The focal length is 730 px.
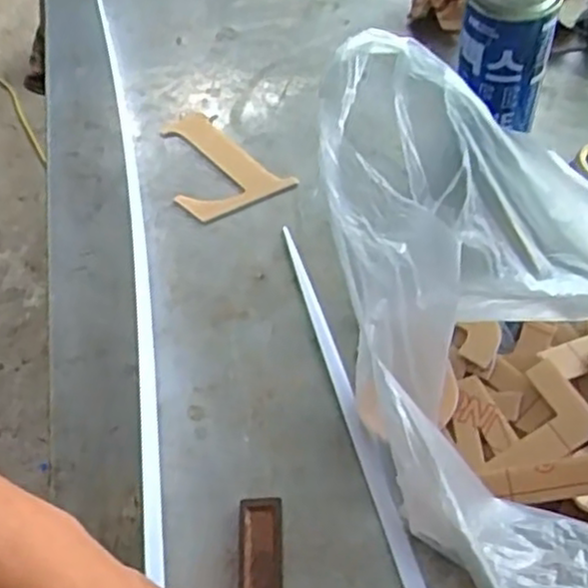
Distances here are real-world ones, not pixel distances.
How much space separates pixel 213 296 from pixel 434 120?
275mm

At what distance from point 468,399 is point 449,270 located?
166mm

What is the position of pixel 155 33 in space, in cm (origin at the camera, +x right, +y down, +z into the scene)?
(-14.2, -26.8, 76.3)

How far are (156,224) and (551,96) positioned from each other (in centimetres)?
37.3

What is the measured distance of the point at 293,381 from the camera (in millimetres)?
523

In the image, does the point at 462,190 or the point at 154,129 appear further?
the point at 154,129

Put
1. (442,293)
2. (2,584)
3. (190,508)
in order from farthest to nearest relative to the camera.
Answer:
(190,508) → (442,293) → (2,584)

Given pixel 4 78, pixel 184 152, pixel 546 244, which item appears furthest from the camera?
pixel 4 78

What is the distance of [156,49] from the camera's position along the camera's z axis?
0.749 metres

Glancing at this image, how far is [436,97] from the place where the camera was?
1.099ft

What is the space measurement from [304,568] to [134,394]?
0.175 m

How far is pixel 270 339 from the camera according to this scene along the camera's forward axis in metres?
0.546

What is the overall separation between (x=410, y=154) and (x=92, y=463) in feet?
1.048

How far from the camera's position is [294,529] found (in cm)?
46.5

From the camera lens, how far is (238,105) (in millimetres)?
692

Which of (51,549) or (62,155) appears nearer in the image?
(51,549)

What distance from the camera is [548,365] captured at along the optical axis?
465 mm

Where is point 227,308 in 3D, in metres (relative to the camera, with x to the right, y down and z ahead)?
(-0.051, 0.012, 0.565)

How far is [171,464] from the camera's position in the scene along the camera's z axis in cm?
49.9

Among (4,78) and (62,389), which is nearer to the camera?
(62,389)

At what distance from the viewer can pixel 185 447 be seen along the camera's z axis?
50.6cm

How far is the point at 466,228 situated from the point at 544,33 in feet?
0.710

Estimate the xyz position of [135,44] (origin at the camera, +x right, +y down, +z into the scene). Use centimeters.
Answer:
(-16.1, -25.4, 75.4)
